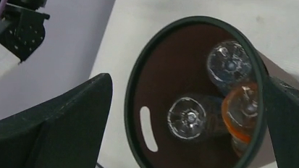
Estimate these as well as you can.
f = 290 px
Identify whether the bin @ 151,89 is left or right of the gripper in the image.
A. right B. left
B. left
What is the distance that the fingertips are from the orange bottle @ 245,111?
A. 18.8 cm B. 11.7 cm
A. 18.8 cm
How far ahead along the tool axis is the bin @ 151,89 from the TCP?
A. 6.4 cm B. 12.7 cm
B. 12.7 cm
